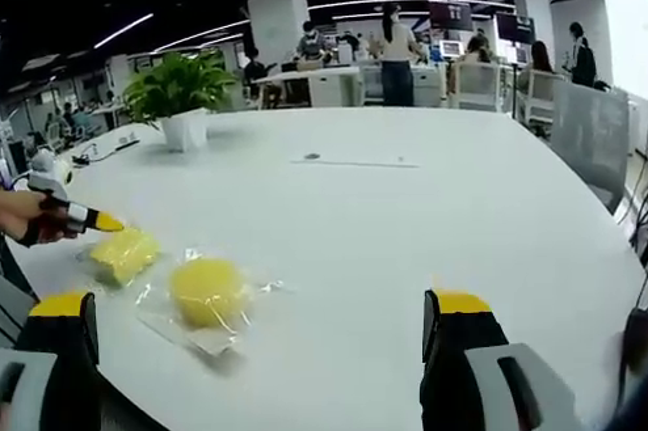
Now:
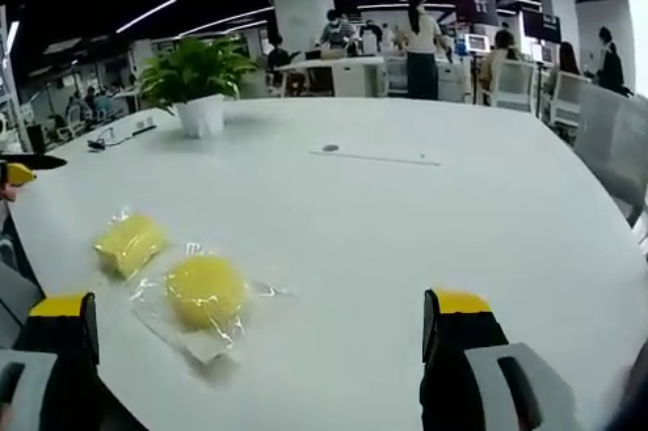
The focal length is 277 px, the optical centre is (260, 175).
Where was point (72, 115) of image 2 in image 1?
[52, 132]
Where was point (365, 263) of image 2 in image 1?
[354, 258]
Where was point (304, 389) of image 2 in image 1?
[311, 373]
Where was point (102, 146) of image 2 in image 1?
[87, 161]
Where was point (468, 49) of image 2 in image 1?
[443, 54]
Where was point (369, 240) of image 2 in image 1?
[356, 237]
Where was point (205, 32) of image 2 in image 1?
[181, 46]
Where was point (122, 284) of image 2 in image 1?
[119, 292]
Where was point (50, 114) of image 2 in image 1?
[29, 131]
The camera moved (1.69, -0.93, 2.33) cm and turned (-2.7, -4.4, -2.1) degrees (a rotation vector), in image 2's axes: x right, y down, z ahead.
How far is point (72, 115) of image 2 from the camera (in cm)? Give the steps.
Same point in image 1: (52, 132)
Lens distortion: too large to triangulate
Depth by eye ≈ 512.1 cm
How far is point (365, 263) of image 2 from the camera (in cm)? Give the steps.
Same point in image 1: (354, 258)
Lens distortion: too large to triangulate
Depth by eye ≈ 29.0 cm
